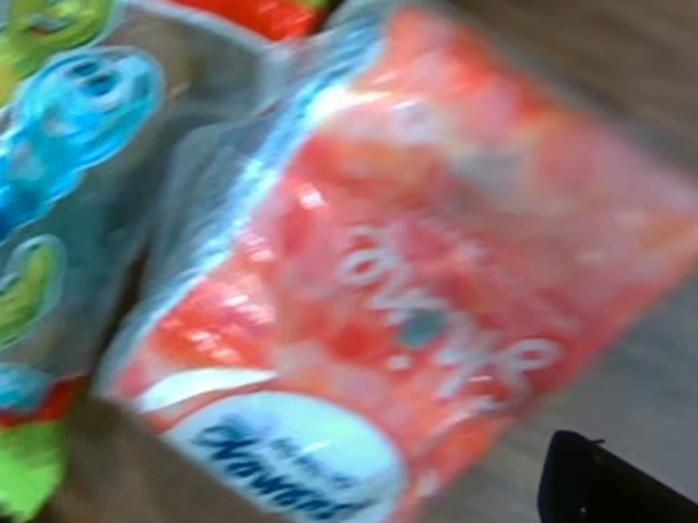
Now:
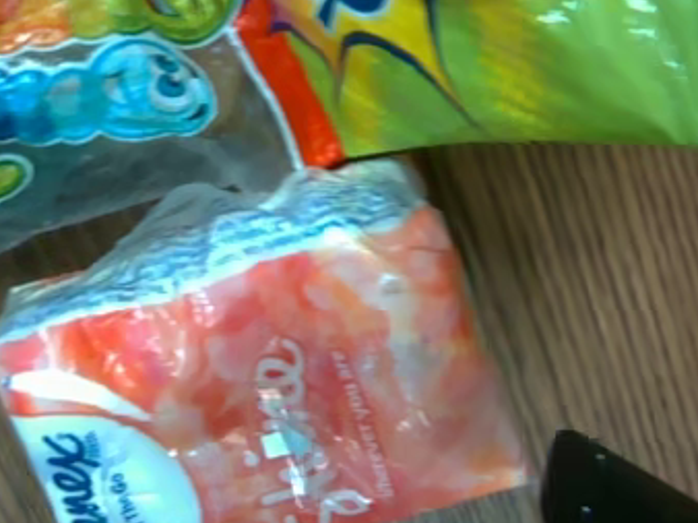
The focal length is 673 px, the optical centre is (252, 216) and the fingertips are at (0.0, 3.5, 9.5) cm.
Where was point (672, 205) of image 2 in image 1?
out of view
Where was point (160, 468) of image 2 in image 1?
[313, 415]
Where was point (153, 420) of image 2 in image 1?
[277, 375]
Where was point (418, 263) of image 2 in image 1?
[424, 72]
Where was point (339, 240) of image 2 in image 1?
[335, 101]
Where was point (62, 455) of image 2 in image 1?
[221, 447]
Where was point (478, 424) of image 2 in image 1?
[619, 196]
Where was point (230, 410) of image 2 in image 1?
[343, 327]
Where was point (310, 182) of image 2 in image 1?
[304, 59]
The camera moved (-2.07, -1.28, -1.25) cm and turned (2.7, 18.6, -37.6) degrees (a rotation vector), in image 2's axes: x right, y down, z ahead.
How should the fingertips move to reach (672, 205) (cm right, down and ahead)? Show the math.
Match in image 1: out of view, so can't triangulate
Estimated depth ~ 12.3 cm
Right of the camera = (x - centre x) * depth / focal length = (672 - 252) * 12.3 / 673 = 7.7 cm
Down from the camera = (y - centre y) * depth / focal length = (205 - 216) * 12.3 / 673 = -0.2 cm
Offset = (right, down, depth) - fingertips = (7.7, -0.2, 12.3) - (0.0, 3.5, 9.5) = (7.7, -3.7, 2.8) cm
Between the fingers? no
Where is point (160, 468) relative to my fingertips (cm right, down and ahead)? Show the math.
Match in image 1: (313, 415)
Lens distortion: small
With the camera's turn undone = (313, 415) rotated by (-2.7, -18.6, 37.6) degrees = (-51, 383)
Disparity in x = -51 - 160 = -211 px
Pixels from centre = -51 - 252 = -303 px
Depth = (focal length * move right - pixels from centre * move ahead) / disparity = (673 * (-2.07) - (-303) * (-1.25)) / (-211) = (-1393.11 - 378.75) / (-211) = -1771.86 / (-211) = 8.4 cm
Right of the camera = (x - centre x) * depth / focal length = (160 - 252) * 8.4 / 673 = -1.1 cm
Down from the camera = (y - centre y) * depth / focal length = (468 - 216) * 8.4 / 673 = 3.1 cm
Offset = (right, down, depth) - fingertips = (-1.1, 3.1, 8.4) - (0.0, 3.5, 9.5) = (-1.1, -0.4, -1.1) cm
Between the fingers? yes
